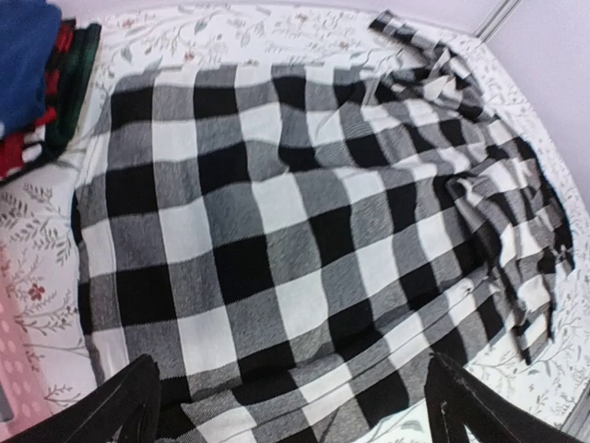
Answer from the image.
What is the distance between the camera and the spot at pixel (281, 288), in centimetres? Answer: about 22.2 cm
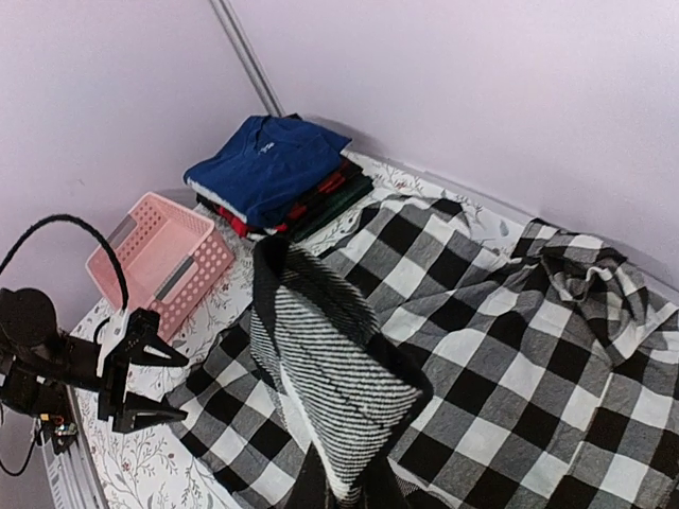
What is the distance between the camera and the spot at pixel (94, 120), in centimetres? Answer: about 55.2 cm
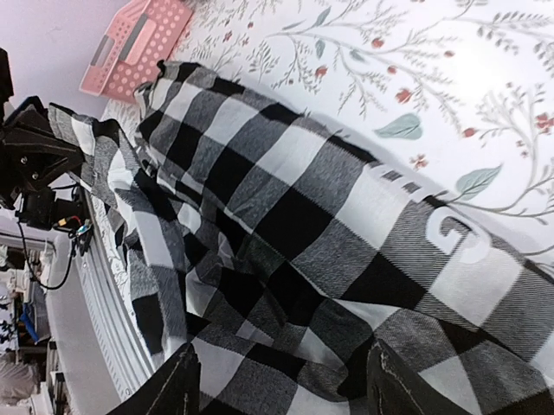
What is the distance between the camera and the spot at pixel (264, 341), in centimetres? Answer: about 18.9 cm
